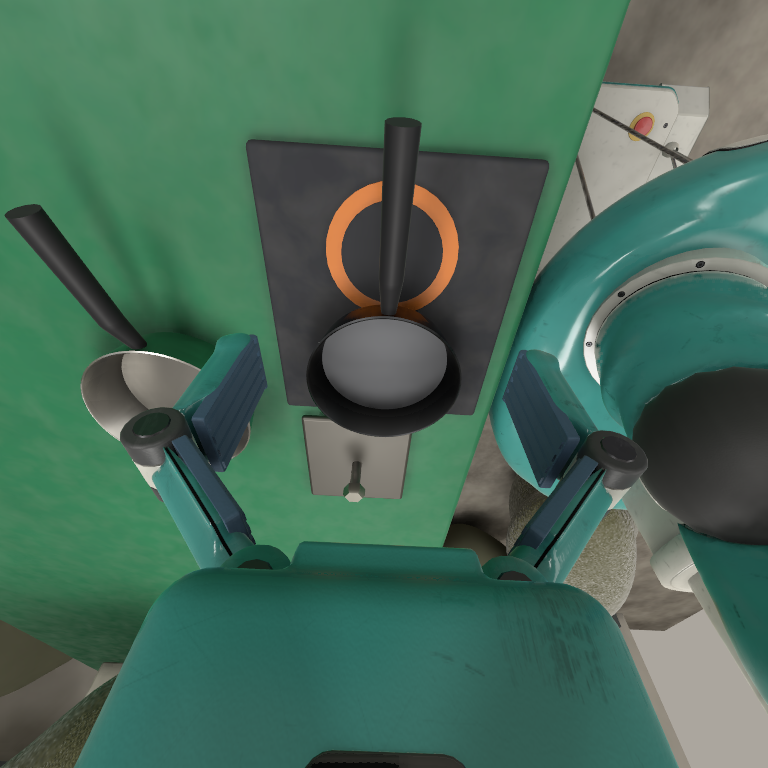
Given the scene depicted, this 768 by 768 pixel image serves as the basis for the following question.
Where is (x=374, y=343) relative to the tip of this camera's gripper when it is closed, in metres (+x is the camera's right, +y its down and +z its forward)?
(-0.012, -0.037, 0.237)

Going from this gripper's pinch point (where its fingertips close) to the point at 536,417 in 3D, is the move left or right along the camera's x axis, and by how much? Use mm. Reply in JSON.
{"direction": "right", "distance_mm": 48}

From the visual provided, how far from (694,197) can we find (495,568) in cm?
37.4

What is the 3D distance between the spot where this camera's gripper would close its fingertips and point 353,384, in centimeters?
27.6

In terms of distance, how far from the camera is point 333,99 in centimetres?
25.7

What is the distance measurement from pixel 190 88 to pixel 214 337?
21.9 centimetres

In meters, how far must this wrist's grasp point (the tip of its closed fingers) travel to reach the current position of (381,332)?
0.23

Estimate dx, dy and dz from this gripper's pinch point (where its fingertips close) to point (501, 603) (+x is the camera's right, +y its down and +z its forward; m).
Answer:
(0.016, 0.039, -0.086)

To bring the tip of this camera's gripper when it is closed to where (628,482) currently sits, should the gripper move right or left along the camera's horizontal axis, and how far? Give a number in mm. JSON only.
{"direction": "right", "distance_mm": 61}

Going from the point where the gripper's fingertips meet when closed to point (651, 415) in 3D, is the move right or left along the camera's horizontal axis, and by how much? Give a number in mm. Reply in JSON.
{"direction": "right", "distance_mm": 174}

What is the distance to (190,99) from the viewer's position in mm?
259

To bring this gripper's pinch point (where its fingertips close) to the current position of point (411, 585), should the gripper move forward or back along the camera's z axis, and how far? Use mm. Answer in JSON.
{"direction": "back", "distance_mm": 83}

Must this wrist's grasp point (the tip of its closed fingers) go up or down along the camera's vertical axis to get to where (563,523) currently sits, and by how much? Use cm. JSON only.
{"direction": "down", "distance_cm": 3.7}

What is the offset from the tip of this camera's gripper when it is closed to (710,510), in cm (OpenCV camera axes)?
(18.2, 7.8, 5.9)

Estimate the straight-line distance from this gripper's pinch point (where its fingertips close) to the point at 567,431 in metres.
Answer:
0.07

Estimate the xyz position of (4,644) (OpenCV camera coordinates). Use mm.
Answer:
(-1764, 1211, 1615)

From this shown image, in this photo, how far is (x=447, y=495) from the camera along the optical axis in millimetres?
579

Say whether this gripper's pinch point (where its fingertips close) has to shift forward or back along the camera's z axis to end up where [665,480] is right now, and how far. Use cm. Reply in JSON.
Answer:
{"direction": "forward", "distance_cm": 7.6}

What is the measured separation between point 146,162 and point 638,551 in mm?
3042

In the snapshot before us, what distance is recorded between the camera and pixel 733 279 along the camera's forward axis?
266mm
